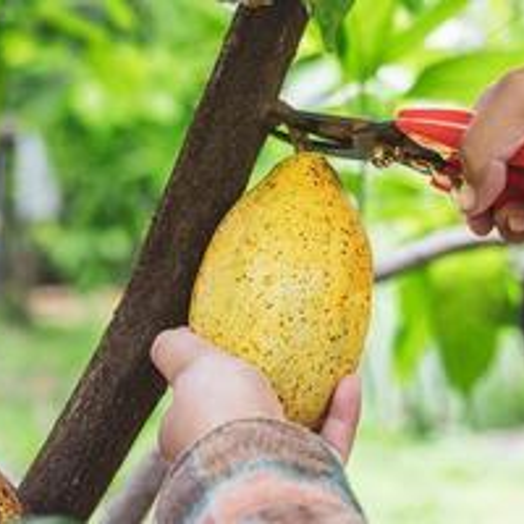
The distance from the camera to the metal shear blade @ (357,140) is 1.3 m.
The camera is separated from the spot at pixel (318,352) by 1.3 m.
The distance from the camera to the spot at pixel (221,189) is 1.3 m.
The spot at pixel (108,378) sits 1.4 m from the camera.
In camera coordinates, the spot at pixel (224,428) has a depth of 1.2 m.
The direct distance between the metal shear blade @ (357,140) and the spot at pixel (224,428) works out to 0.2 m.
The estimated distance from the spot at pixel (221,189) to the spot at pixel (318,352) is 0.1 m.
